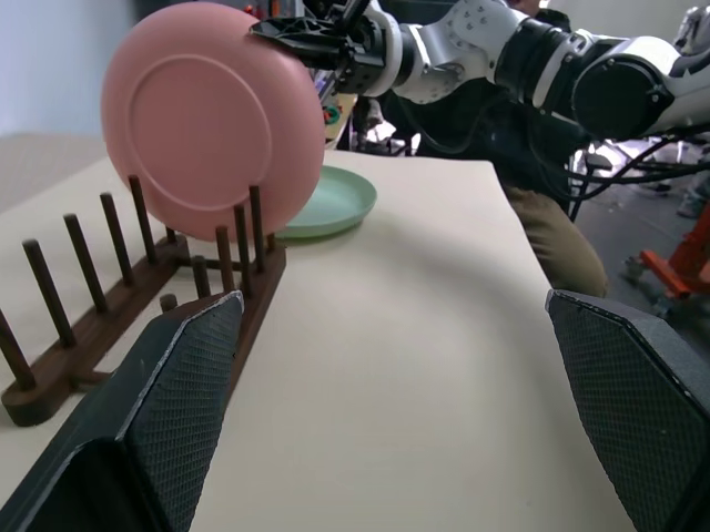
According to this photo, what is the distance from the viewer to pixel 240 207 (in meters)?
0.344

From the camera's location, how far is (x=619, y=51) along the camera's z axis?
12.20 inches

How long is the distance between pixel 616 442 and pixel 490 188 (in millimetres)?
584

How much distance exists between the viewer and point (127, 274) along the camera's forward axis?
0.352m

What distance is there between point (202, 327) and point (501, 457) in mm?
227

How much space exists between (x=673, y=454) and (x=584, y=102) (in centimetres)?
33.6

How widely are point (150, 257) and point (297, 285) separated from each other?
12.9cm

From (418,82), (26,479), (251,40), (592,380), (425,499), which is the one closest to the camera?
(26,479)

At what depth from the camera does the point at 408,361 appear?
0.316 meters

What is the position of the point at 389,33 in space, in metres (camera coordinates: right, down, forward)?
(0.030, -0.198, 0.360)

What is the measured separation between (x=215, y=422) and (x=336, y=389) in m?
0.216

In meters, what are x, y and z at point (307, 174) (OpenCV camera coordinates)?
(-0.037, -0.076, 0.347)

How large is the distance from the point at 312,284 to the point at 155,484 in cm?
33.8

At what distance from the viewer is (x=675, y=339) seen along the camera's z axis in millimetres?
70

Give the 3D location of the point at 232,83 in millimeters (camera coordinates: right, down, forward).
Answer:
(-86, -133, 307)

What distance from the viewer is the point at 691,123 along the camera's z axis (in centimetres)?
30.9

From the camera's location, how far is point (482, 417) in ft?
0.903

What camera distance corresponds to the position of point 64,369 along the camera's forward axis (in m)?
0.276

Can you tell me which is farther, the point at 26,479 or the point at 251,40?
the point at 251,40

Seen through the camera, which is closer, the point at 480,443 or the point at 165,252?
the point at 480,443

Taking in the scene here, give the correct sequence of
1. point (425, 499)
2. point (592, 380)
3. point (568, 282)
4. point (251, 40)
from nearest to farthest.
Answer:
point (592, 380)
point (425, 499)
point (251, 40)
point (568, 282)

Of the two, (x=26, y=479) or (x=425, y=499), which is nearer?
(x=26, y=479)

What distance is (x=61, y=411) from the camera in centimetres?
26.8
